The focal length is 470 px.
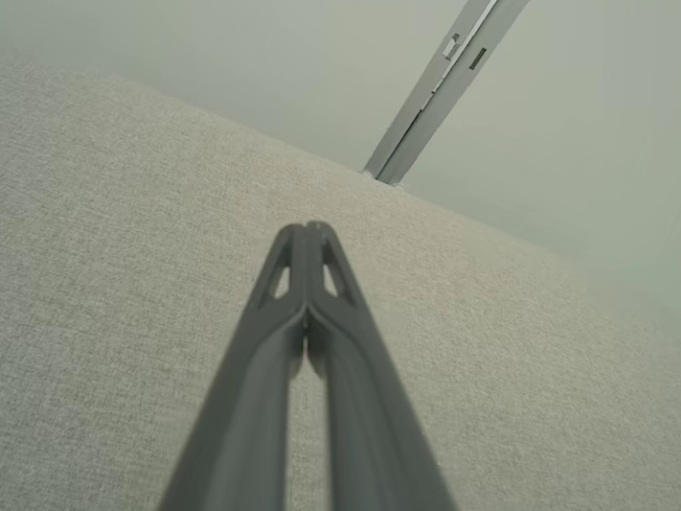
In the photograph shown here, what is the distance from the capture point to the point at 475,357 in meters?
0.34

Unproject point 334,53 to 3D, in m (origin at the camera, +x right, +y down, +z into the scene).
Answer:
(-0.007, -0.302, 0.677)

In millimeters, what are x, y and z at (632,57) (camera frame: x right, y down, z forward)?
(434, -296, 712)

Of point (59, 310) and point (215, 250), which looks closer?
point (59, 310)

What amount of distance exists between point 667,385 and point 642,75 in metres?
0.50

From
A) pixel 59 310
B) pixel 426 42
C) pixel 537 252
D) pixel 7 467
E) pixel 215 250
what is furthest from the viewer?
pixel 426 42

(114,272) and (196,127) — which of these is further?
(196,127)

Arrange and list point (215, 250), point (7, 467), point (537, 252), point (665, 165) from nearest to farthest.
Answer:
1. point (7, 467)
2. point (215, 250)
3. point (537, 252)
4. point (665, 165)

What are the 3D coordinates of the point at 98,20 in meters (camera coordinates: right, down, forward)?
(-0.346, -0.337, 0.606)

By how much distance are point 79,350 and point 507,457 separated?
0.24 metres

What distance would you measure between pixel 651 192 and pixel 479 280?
632 millimetres

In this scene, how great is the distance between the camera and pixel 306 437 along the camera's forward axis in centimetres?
22.8

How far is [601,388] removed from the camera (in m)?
0.39

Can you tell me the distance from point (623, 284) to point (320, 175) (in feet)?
1.44

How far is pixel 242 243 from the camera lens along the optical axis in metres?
0.30

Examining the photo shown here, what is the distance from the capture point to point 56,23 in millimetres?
601

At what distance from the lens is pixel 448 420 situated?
28.7 cm

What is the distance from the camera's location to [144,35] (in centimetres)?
62.8

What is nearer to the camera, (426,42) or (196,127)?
(196,127)

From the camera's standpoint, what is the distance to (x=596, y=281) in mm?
591

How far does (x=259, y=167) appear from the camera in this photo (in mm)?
393

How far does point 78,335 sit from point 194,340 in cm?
5.6

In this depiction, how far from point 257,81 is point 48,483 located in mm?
632
